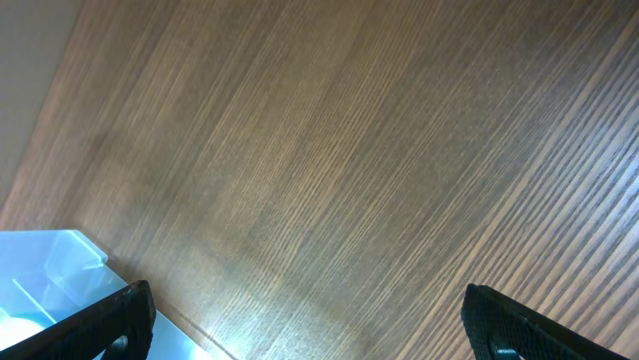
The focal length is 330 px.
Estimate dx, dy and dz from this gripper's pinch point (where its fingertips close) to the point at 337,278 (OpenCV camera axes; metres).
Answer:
(0.019, 0.053, 0.189)

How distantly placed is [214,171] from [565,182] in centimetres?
29.9

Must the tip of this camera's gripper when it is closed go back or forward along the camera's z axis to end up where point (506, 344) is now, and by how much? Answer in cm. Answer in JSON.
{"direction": "back", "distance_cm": 1.7}

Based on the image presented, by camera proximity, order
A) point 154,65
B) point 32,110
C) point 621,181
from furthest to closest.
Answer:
point 32,110, point 154,65, point 621,181

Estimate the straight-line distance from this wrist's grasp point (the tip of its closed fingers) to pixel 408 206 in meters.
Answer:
0.19

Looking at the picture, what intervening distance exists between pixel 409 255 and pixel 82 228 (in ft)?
1.23

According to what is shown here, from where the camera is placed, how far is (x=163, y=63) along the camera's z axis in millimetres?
348

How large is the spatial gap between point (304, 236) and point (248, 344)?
0.12 m

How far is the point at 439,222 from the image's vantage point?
0.26 metres

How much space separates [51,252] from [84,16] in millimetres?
278

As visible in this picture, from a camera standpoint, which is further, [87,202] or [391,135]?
[87,202]

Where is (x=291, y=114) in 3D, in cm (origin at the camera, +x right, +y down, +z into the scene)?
(-2.4, -5.9, 30.1)

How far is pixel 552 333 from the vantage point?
0.211 ft

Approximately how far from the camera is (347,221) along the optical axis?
28.2 centimetres

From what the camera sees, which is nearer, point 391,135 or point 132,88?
point 391,135

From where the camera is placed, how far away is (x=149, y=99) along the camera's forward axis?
0.35m

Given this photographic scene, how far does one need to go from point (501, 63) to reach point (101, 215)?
0.43m

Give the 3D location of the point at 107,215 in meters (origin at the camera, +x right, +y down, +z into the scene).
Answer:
(-0.241, 0.042, 0.371)

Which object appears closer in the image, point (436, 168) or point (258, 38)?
point (436, 168)

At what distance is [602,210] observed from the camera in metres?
0.23

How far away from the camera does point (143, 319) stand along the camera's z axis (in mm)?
89

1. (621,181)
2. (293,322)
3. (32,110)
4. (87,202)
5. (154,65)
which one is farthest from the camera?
(32,110)

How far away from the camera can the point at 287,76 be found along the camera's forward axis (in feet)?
0.99

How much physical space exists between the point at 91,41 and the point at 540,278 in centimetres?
51.5

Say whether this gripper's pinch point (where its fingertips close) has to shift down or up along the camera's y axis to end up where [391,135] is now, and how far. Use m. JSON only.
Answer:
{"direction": "up", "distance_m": 0.071}

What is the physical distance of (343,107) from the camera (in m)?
0.28

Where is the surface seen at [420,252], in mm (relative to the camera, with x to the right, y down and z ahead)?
(85, 60, 263)
